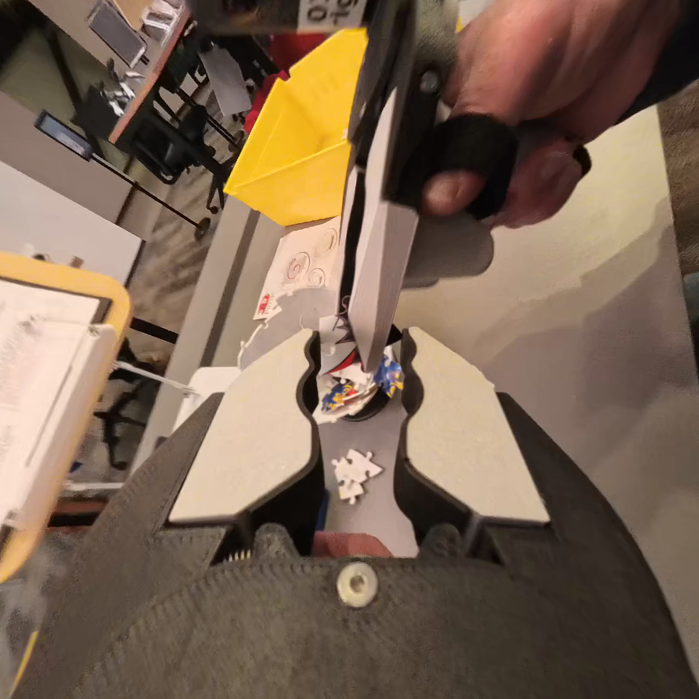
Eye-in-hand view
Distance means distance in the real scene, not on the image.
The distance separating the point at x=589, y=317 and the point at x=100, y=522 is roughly 10.7 in.
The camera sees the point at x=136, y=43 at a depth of 102.5 in.
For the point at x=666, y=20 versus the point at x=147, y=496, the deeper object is the point at x=666, y=20.
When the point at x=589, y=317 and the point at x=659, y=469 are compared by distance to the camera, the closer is the point at x=659, y=469.
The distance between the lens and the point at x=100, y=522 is 2.4 in.
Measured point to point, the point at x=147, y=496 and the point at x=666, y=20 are 9.1 in apart.
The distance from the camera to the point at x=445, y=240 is 5.3 in.
